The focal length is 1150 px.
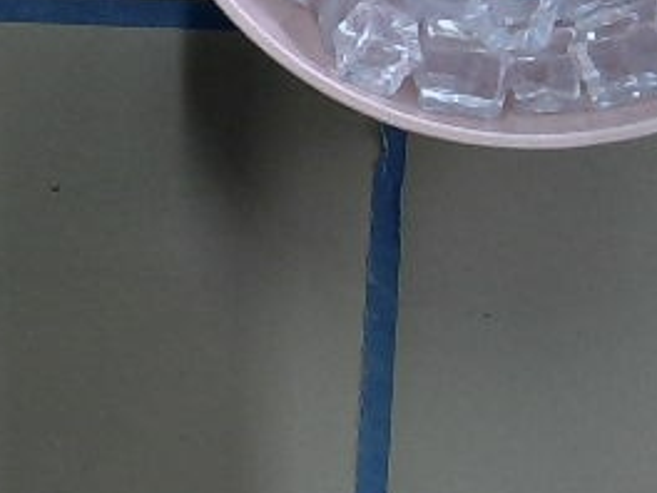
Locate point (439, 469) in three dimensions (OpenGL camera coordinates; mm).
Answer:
(36, -72, -378)

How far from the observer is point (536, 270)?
377 millimetres

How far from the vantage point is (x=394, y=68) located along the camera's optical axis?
1.050ft

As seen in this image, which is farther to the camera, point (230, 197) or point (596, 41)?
point (230, 197)

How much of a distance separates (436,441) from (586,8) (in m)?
0.146

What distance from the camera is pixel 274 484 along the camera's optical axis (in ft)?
1.245

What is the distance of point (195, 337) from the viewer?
0.380m

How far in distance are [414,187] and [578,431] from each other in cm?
9.4

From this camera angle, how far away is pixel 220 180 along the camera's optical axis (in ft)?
1.247

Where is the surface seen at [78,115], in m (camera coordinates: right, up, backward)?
(-0.084, 0.044, -0.382)

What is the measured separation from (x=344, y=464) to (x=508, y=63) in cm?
14.2

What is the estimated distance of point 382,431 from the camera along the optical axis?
37.8 cm

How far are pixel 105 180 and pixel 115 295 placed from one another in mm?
38

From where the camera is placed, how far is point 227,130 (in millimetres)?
380

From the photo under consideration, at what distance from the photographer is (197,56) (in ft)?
1.250

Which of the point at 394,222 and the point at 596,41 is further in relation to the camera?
the point at 394,222

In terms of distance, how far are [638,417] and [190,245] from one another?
15.5 centimetres

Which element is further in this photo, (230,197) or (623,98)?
(230,197)

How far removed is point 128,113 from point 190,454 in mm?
115

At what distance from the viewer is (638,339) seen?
37.6 centimetres

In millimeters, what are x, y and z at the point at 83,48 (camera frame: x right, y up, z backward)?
(-83, 67, -382)
